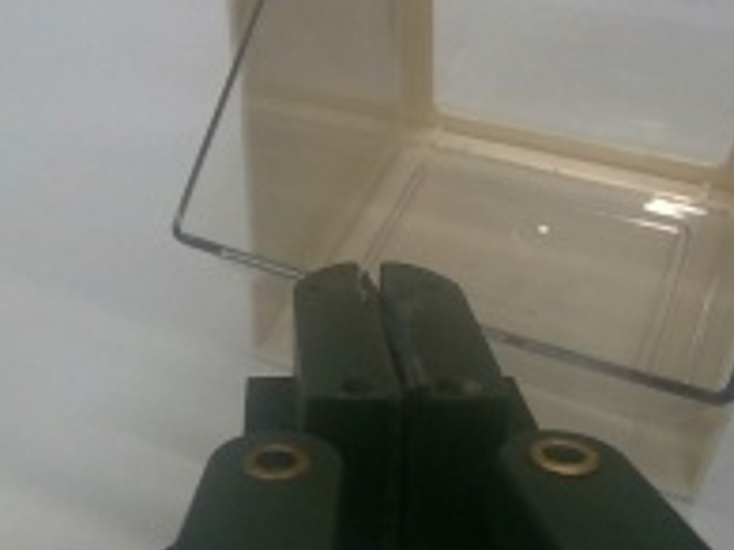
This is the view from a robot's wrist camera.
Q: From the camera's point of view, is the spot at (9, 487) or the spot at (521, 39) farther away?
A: That would be the spot at (521, 39).
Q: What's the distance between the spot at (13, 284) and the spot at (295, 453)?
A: About 253 mm apart.
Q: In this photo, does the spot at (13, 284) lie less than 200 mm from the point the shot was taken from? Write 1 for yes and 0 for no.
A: 0
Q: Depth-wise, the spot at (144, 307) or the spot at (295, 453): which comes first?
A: Looks like the spot at (295, 453).
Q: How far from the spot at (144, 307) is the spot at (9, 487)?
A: Straight line: 77 mm.
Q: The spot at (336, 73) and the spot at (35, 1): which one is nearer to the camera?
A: Looks like the spot at (336, 73).
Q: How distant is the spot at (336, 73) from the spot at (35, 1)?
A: ~254 mm
